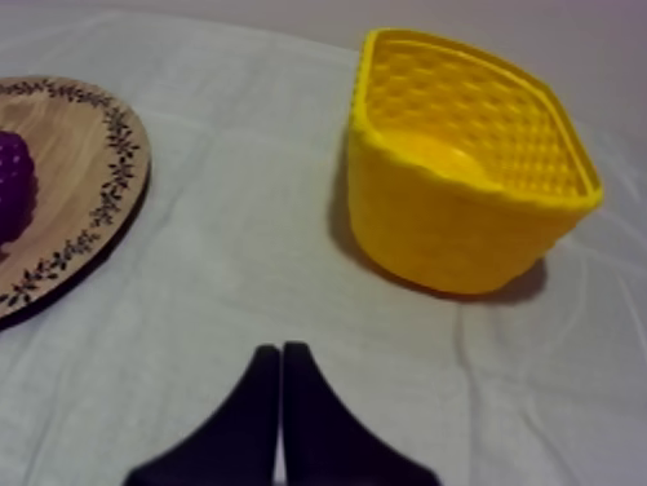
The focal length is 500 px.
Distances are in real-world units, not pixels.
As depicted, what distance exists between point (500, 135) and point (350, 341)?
277 mm

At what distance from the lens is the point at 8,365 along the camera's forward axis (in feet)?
0.795

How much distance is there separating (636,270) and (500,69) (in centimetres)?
23.7

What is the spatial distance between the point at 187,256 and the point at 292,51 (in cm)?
36.9

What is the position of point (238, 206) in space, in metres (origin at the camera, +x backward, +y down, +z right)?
(-0.376, -0.028, -0.064)

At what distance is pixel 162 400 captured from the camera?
25.4cm

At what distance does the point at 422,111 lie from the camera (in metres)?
0.481

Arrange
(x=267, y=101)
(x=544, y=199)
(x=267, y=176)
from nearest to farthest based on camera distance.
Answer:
(x=544, y=199)
(x=267, y=176)
(x=267, y=101)

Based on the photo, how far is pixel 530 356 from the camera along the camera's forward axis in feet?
1.071

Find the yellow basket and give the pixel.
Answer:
(465, 162)

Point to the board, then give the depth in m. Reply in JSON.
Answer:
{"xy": [98, 144], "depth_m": 0.384}

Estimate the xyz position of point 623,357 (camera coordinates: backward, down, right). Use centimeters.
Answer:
(-34.4, 9.1, 24.1)

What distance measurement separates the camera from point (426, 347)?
0.316m

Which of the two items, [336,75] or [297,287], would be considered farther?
[336,75]

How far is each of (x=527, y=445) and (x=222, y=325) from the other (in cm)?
20.4

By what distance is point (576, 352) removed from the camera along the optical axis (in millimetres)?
337

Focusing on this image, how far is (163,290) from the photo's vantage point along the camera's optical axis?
307 millimetres

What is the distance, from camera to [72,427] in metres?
0.229

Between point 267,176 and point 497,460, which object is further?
point 267,176
